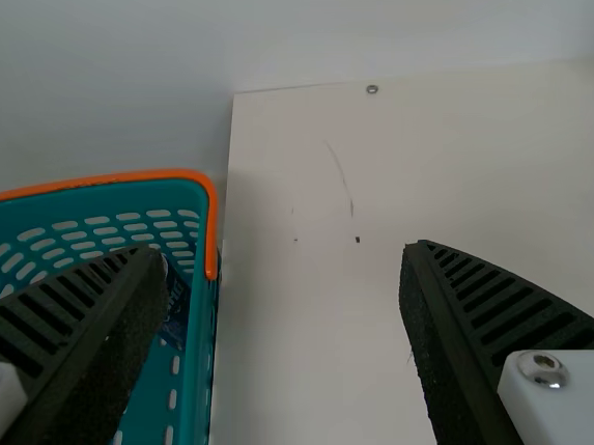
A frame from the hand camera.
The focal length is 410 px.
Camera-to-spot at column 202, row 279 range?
Estimated at 30.1 centimetres.
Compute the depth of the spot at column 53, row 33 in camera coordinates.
I'd estimate 43.5 centimetres.
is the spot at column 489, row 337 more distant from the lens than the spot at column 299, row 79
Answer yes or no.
No
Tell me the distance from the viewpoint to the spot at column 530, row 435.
It's roughly 5.9 centimetres from the lens.
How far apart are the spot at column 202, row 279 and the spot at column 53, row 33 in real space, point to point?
Roughly 33.8 centimetres.
